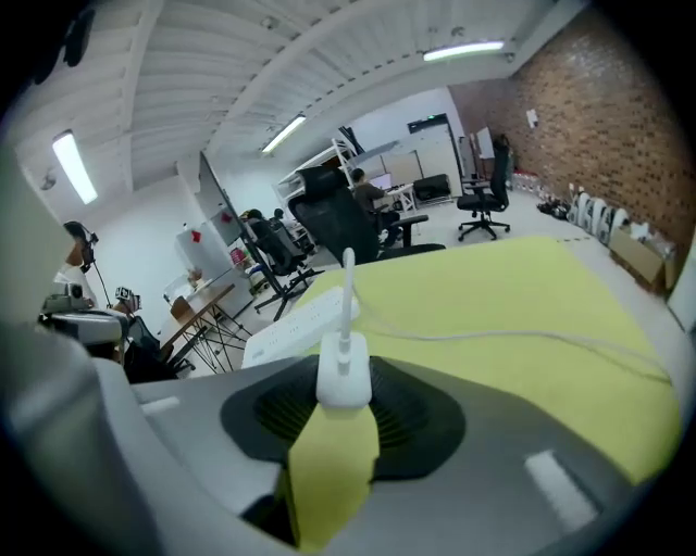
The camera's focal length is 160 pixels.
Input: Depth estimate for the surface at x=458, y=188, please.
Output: 3.16 m.
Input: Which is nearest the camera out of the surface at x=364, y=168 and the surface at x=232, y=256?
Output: The surface at x=232, y=256.
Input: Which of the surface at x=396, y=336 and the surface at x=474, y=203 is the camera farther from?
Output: The surface at x=474, y=203.
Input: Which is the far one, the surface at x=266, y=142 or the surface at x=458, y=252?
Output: The surface at x=266, y=142.
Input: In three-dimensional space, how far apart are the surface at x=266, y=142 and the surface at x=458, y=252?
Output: 4.52 m.
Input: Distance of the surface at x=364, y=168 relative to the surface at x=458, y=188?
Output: 2.46 m.
